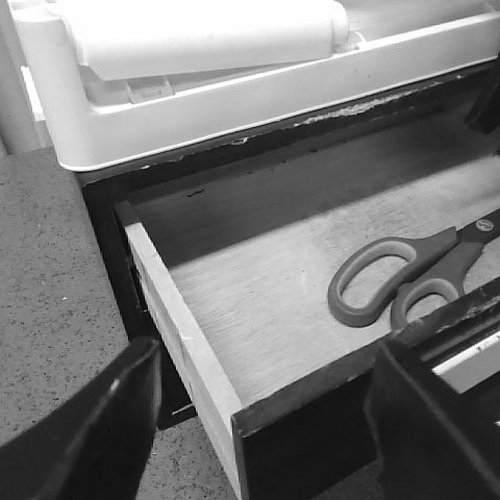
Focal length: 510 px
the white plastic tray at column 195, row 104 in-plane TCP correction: 34 millimetres left and 40 millimetres up
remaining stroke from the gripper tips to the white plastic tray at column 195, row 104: 168 millimetres
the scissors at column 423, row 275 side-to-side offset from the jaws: 97 millimetres right
